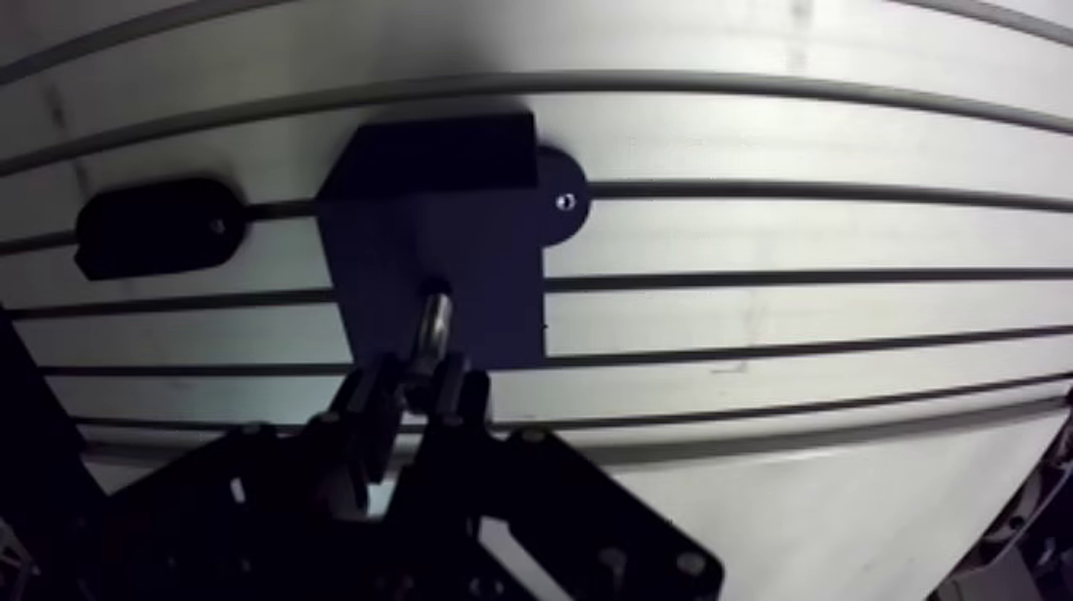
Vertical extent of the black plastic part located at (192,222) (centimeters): 1.9
